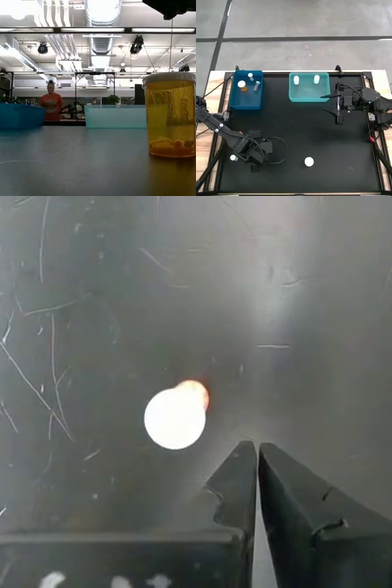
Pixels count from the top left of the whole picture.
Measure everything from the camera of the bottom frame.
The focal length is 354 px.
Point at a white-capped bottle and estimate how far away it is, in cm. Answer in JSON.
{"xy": [174, 417], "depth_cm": 16.3}
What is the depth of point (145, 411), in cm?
22.3
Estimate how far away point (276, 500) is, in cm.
7.9
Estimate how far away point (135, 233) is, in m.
0.204
